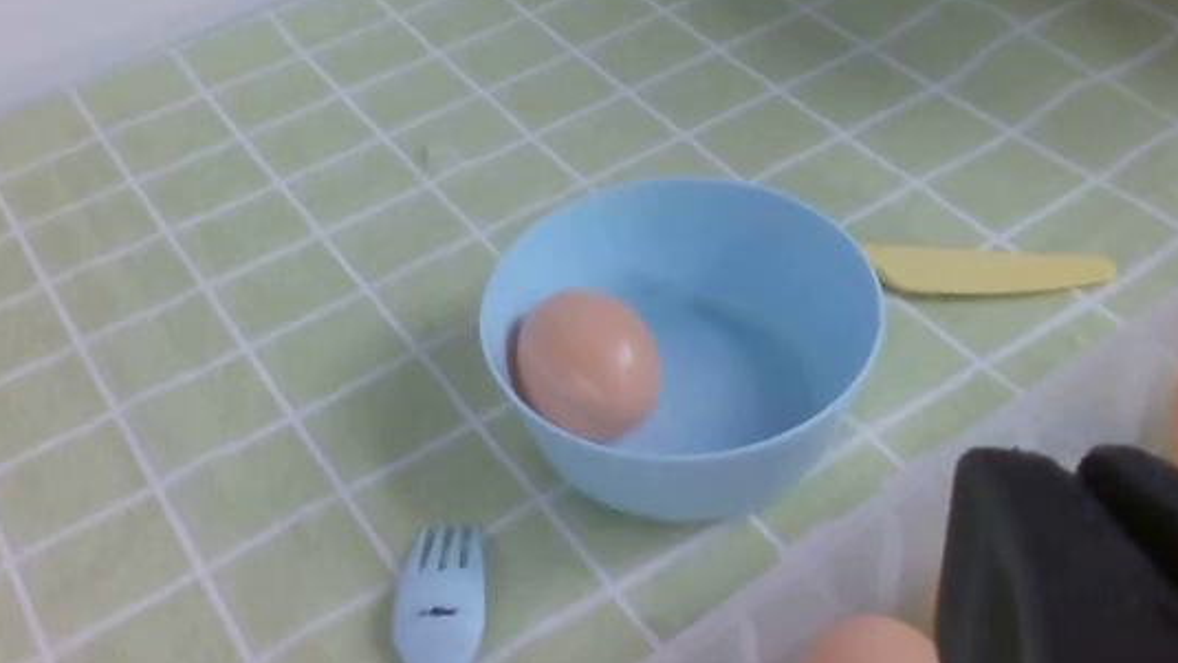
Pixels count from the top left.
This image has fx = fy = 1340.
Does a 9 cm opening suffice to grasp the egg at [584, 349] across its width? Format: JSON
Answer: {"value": true}
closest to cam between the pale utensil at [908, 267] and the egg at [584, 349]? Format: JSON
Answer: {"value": "egg"}
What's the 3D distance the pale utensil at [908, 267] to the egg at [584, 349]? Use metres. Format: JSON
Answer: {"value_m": 0.137}
